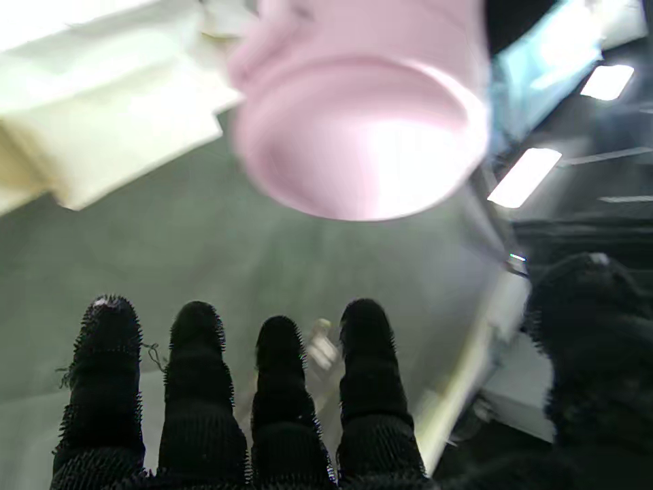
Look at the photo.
Q: Is pixel (51, 145) nearer the camera than pixel (564, 203), or is it the reverse?
A: Pixel (51, 145)
Q: Calculate the distance from pixel (646, 136) to pixel (564, 203).
A: Roughly 0.85 m
Q: Looking at this photo, what's the depth of pixel (493, 362)?
A: Roughly 2.44 m
Q: Judge whether pixel (316, 249) lies more than 2 m away from the camera. Return a boolean.
A: False
Q: How much distance separates the camera from pixel (464, 237)?
A: Roughly 1.37 m
Q: Pixel (646, 136) or pixel (93, 210): which one is nearer the camera?
A: Pixel (93, 210)
